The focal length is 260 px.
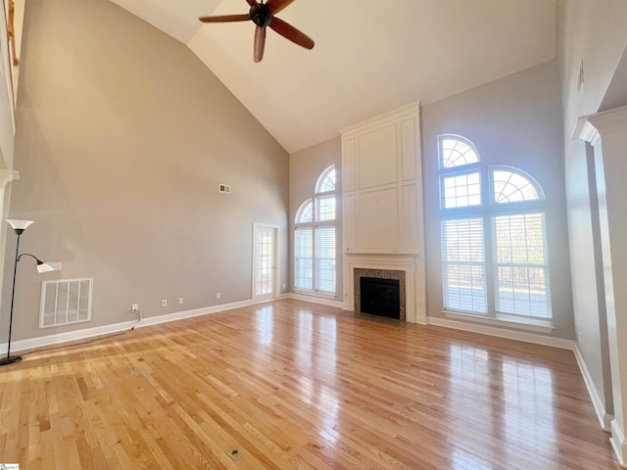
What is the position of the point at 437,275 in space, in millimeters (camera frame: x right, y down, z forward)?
(2337, 767, 4934)

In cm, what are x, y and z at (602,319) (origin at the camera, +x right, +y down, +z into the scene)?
(237, 69, 214)

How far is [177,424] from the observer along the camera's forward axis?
7.04ft

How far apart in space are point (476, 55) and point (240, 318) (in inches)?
246

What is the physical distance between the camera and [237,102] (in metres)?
6.59

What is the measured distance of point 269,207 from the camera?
23.8ft

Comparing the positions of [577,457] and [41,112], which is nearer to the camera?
[577,457]

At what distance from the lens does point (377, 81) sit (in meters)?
5.04

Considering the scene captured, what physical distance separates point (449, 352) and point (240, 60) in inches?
264

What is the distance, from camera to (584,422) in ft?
7.07

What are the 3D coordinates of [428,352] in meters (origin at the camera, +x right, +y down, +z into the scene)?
(1.59, 1.63, 3.62)

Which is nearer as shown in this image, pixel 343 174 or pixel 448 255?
pixel 448 255

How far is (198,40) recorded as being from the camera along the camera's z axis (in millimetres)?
5527

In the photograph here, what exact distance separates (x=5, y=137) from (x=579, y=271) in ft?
21.8

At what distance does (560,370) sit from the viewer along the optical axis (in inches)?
121

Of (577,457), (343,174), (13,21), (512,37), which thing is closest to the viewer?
(577,457)

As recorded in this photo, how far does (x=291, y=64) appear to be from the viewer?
5.29 m

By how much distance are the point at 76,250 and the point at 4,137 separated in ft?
6.55

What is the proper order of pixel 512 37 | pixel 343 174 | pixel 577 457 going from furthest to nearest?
pixel 343 174 > pixel 512 37 > pixel 577 457

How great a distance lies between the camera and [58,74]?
13.7ft

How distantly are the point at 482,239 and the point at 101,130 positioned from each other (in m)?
6.88

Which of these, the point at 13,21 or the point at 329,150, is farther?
the point at 329,150

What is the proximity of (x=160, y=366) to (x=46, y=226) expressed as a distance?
293cm
